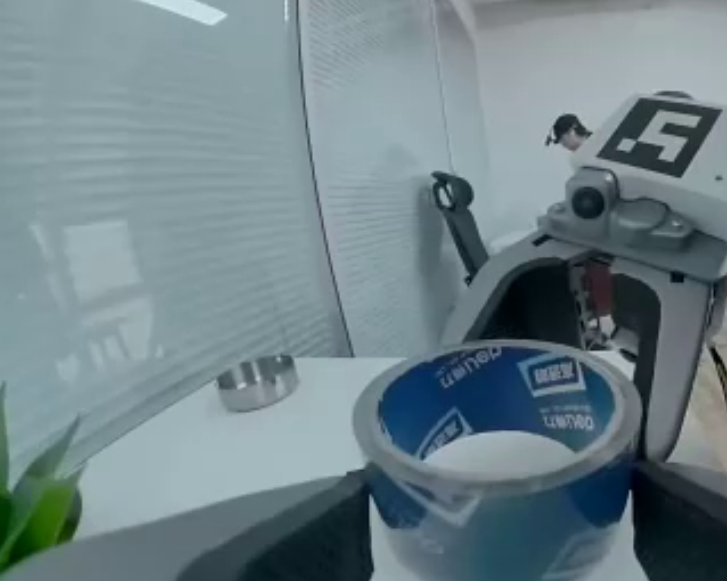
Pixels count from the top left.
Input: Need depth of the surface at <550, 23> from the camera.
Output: 206.8cm or so.
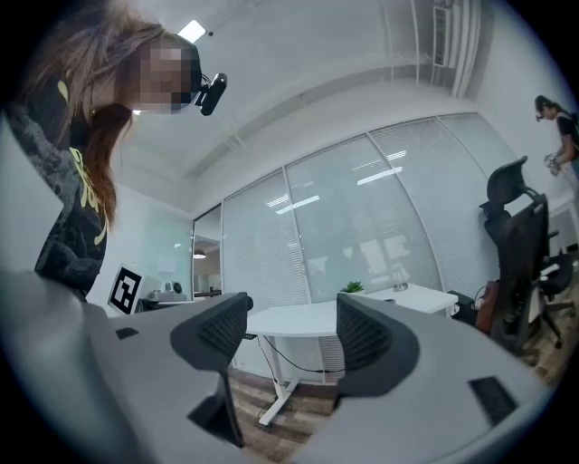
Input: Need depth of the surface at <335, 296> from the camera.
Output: 102.2cm or so.
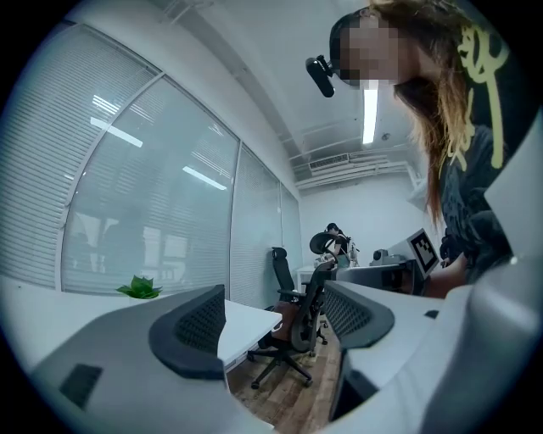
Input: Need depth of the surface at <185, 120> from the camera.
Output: 76.7cm or so.
